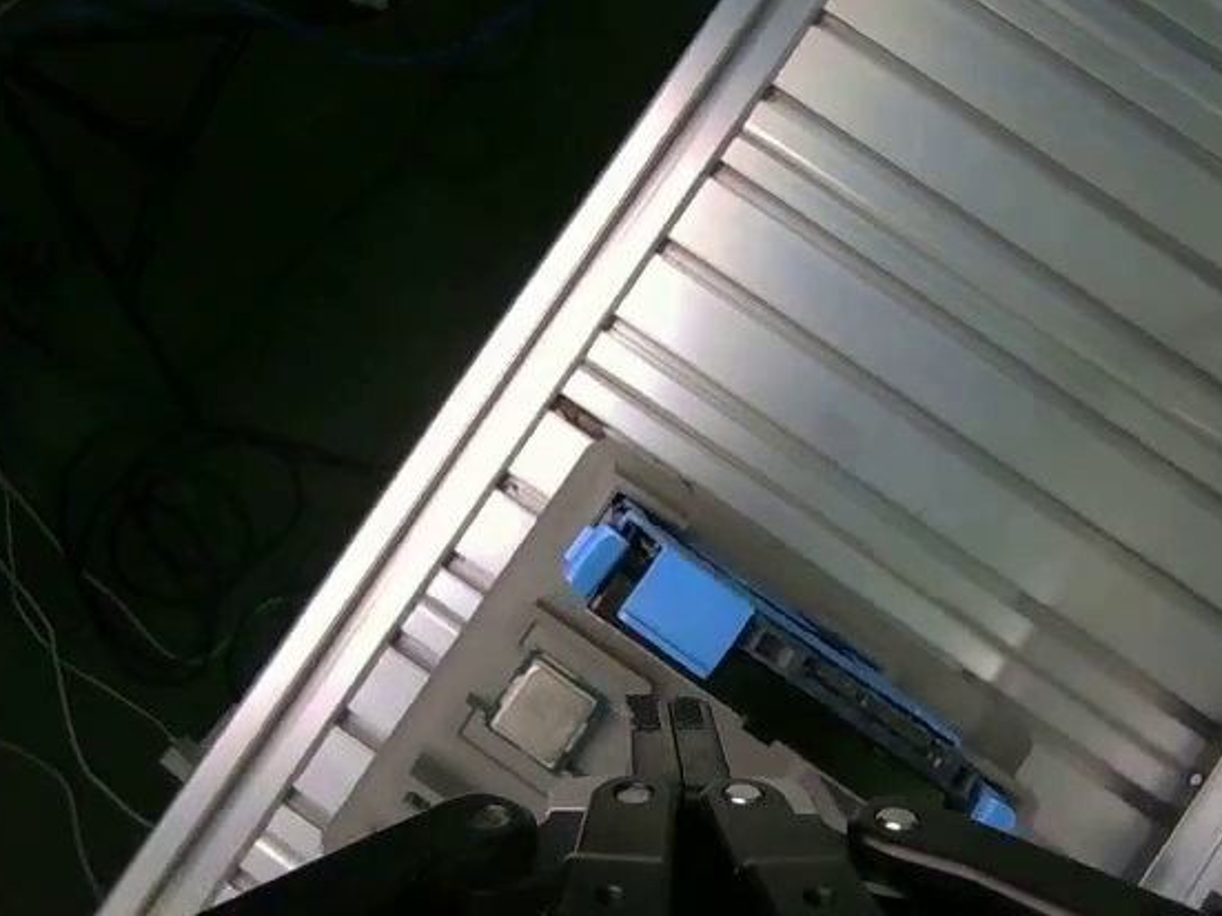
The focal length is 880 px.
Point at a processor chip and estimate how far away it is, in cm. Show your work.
Position in the image: (546, 710)
Edges: (509, 688), (580, 737)
Size in the image = √((580 − 509)² + (737 − 688)²) = 86 px
True size ≈ 3.4 cm
Distance = focal length × true size / size in the image = 880 × 3.4 / 86 = 34.8 cm
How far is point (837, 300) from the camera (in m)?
0.37
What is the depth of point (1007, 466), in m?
0.36
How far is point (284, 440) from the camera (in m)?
1.20
